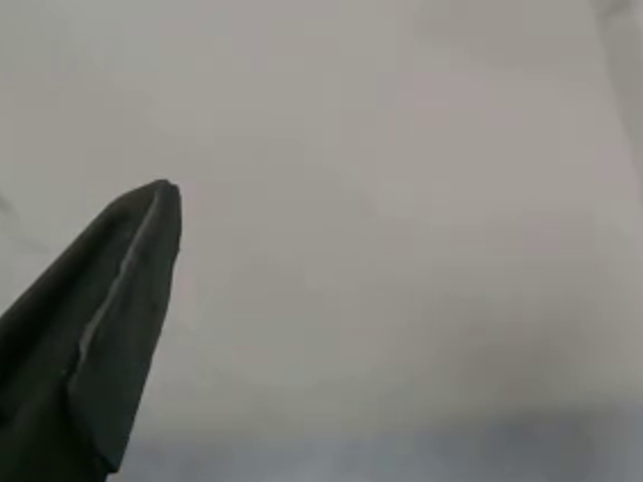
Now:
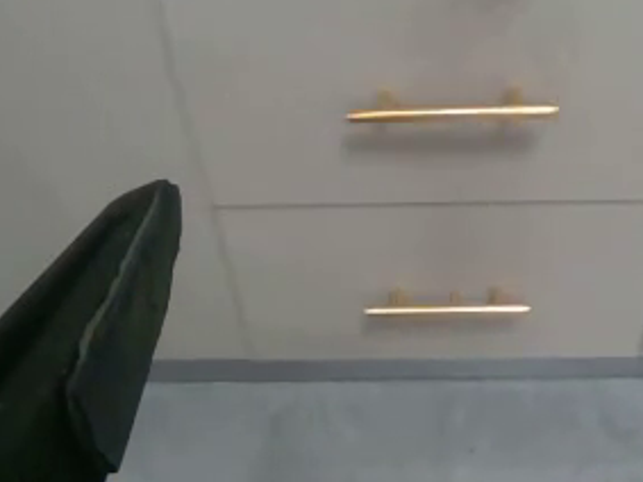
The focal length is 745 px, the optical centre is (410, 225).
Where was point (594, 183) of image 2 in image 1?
out of view
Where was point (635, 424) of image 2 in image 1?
out of view
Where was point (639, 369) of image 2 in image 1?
out of view
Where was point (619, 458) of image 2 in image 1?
out of view
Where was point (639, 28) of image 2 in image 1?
out of view
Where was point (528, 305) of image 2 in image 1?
out of view
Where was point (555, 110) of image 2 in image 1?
out of view
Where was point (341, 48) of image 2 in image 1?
out of view
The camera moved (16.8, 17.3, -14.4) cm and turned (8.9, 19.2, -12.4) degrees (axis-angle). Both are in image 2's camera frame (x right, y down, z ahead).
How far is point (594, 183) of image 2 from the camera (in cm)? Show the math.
In image 1: out of view, so can't triangulate
Estimated depth ≈ 60.1 cm
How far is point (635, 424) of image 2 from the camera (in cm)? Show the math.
In image 1: out of view, so can't triangulate
Estimated depth ≈ 78.3 cm
